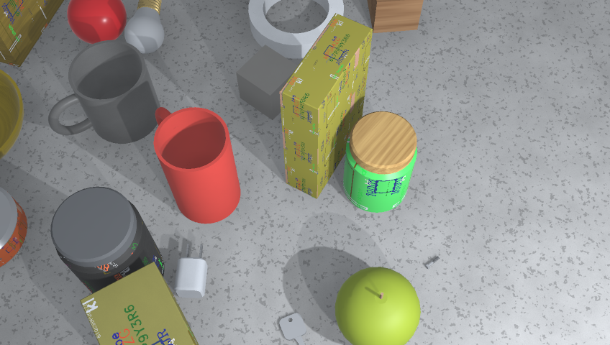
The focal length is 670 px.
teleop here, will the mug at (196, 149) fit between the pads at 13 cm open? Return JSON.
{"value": true}

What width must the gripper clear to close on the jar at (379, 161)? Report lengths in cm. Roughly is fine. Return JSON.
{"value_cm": 6}

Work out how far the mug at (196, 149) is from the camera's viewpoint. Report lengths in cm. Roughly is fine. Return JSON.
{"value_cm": 66}

